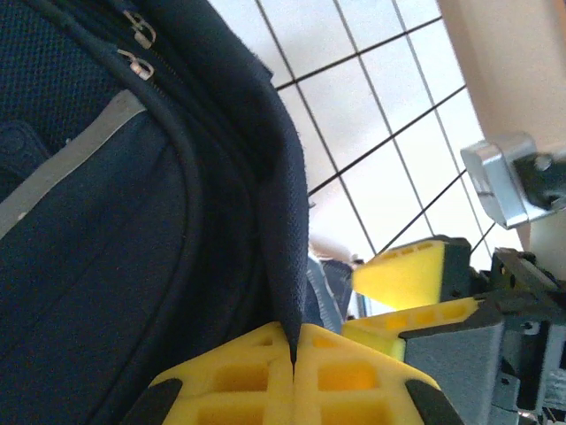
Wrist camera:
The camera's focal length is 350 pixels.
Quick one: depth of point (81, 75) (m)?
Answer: 0.141 m
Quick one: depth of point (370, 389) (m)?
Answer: 0.063 m
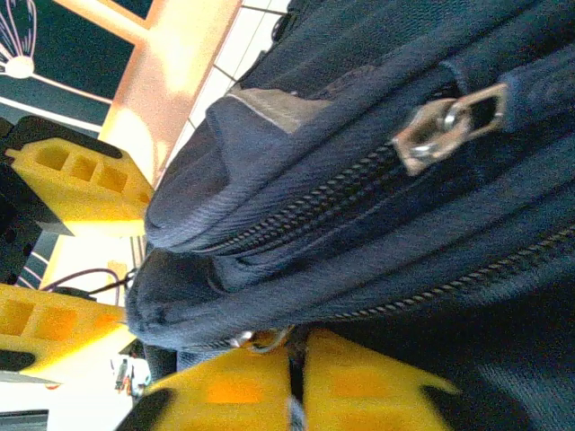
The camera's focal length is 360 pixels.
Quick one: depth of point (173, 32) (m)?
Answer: 0.606 m
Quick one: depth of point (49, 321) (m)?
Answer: 0.119 m
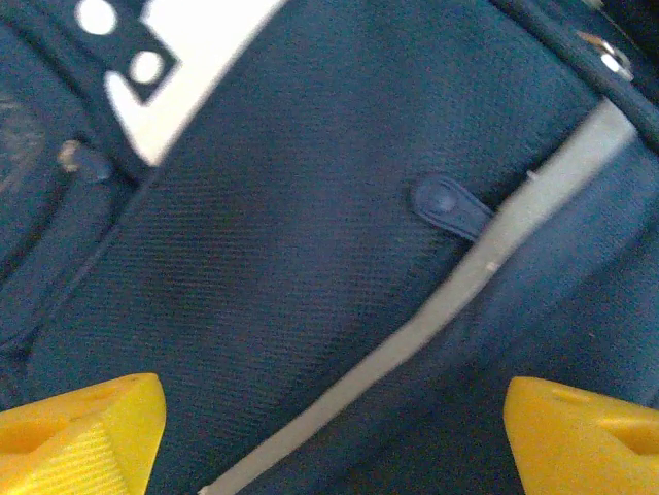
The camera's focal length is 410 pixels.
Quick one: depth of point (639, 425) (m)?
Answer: 0.071 m
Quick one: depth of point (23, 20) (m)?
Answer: 0.196 m
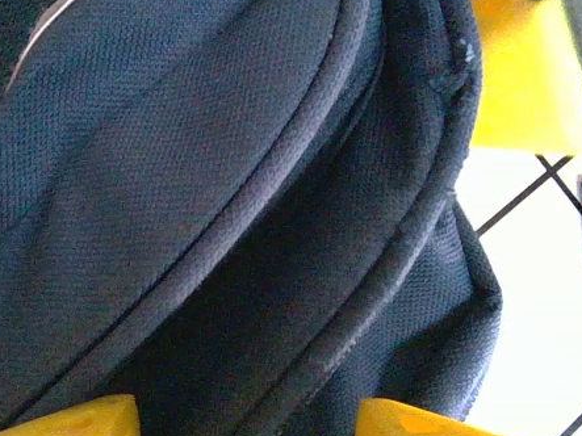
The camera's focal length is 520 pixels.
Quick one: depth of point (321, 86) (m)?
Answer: 0.085 m
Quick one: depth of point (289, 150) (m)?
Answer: 0.084 m
